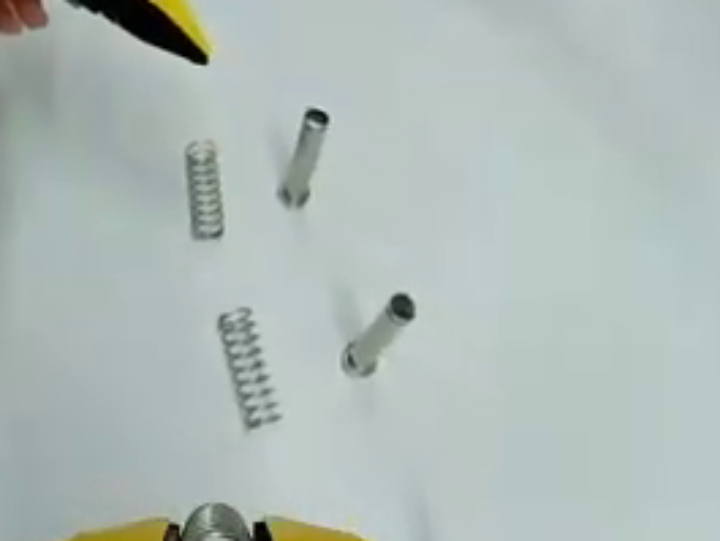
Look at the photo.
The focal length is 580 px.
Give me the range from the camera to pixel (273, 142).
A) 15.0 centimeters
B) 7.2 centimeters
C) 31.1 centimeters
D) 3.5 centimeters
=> C
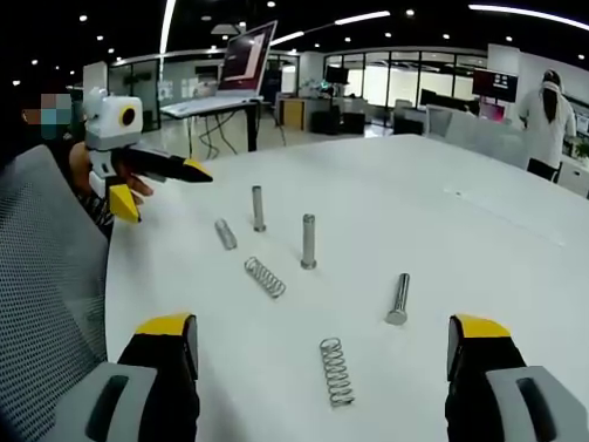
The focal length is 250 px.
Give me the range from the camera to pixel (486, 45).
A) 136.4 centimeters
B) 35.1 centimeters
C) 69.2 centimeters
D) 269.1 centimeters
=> D
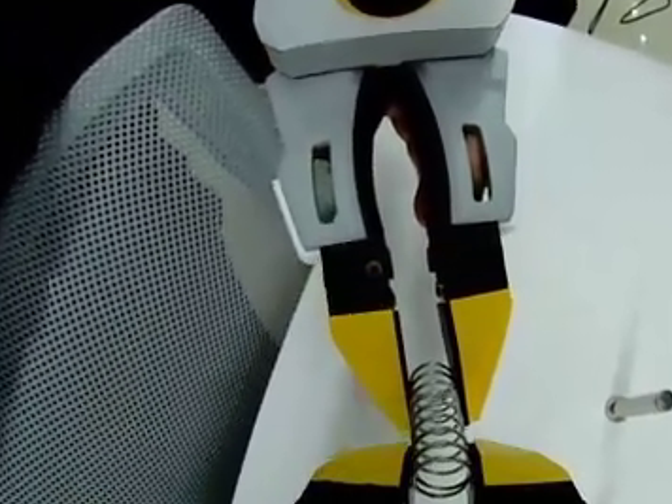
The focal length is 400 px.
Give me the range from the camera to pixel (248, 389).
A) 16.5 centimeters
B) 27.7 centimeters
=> B
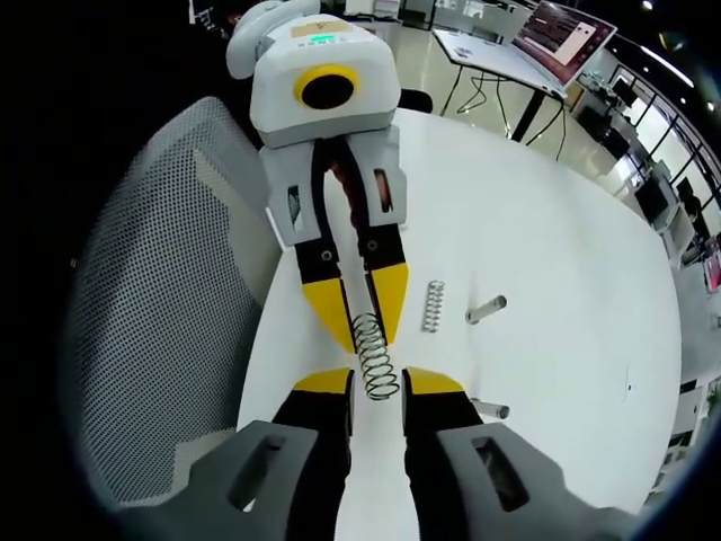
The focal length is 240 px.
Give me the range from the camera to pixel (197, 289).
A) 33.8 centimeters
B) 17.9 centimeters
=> B
